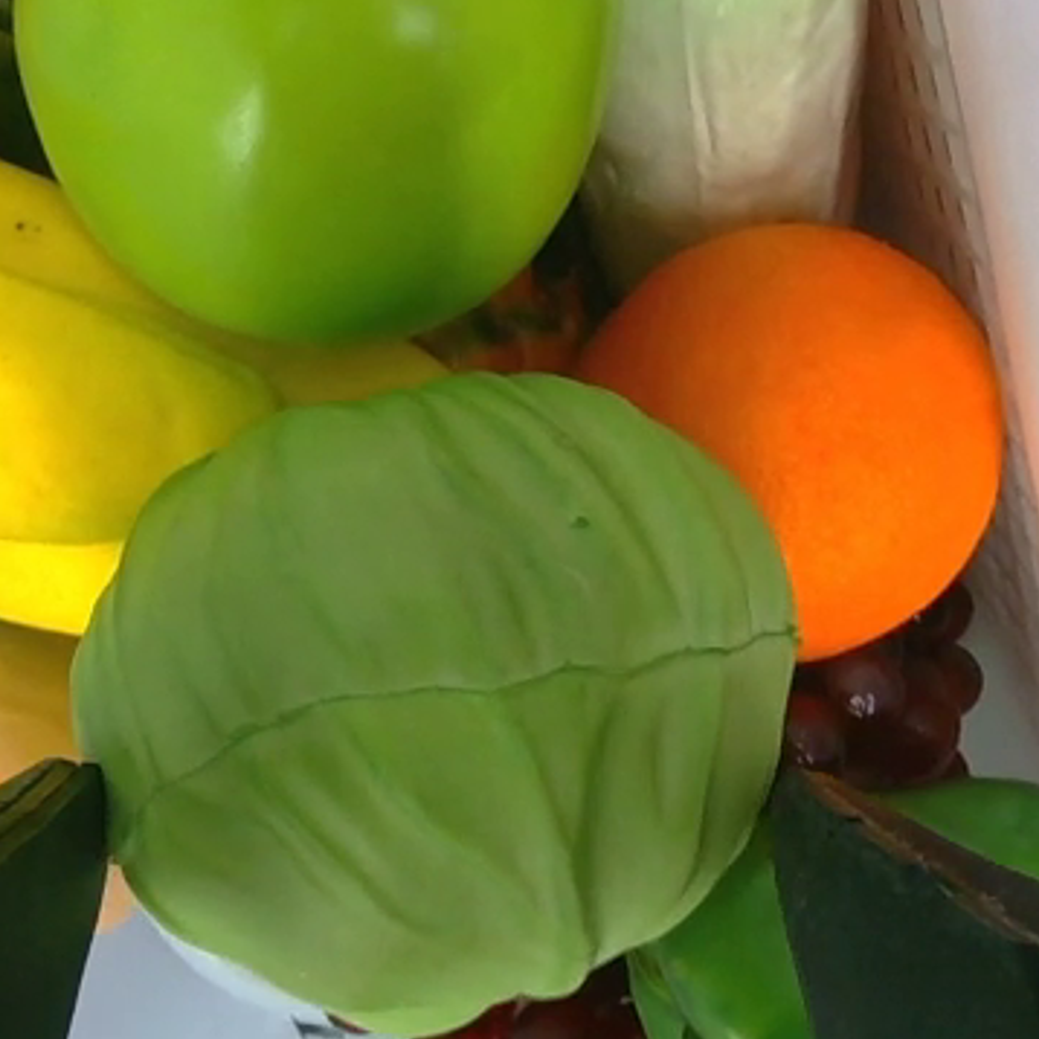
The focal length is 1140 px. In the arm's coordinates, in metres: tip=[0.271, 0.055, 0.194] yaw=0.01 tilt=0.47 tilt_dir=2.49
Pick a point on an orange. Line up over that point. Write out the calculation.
Orange: at (793, 343)
Where the gripper would land: (438, 778)
Error right in the image ≈ 0.030 m
Error up in the image ≈ 0.040 m
Image right, in the arm's axes = (cos(yaw), sin(yaw)) = (cos(0.01), sin(0.01)) = (1.000, 0.010)
Image up, in the arm's axes = (-sin(yaw), cos(yaw)) = (-0.010, 1.000)
Move = error right × image right + error up × image up = 0.030 × (1.000, 0.010) + 0.040 × (-0.010, 1.000) = (0.030, 0.040) m
New position = tip + move = (0.271, 0.055) + (0.030, 0.040) = (0.301, 0.095) m
Distance to move = √(0.030² + 0.040²) = 0.050 m
Lined up to begin with (within 0.02 m)? 0.050 ≥ 0.02, so no
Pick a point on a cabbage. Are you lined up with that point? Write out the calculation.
Cabbage: at (433, 663)
Where the gripper would land: (438, 778)
Error right in the image ≈ 0.004 m
Error up in the image ≈ 0.027 m
Image right, in the arm's axes = (cos(yaw), sin(yaw)) = (cos(0.01), sin(0.01)) = (1.000, 0.010)
Image up, in the arm's axes = (-sin(yaw), cos(yaw)) = (-0.010, 1.000)
Move = error right × image right + error up × image up = 0.004 × (1.000, 0.010) + 0.027 × (-0.010, 1.000) = (0.004, 0.027) m
New position = tip + move = (0.271, 0.055) + (0.004, 0.027) = (0.275, 0.082) m
Distance to move = √(0.004² + 0.027²) = 0.027 m
Lined up (within 0.02 m)? 0.027 ≥ 0.02, so no
